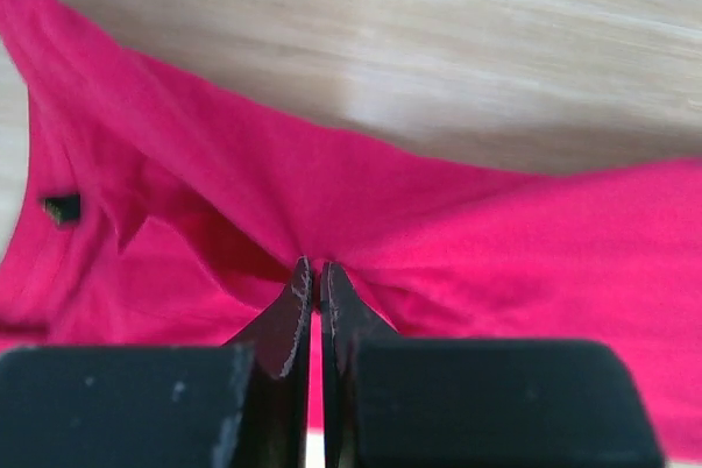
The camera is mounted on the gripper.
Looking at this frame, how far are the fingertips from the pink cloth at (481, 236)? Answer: 0.094m.
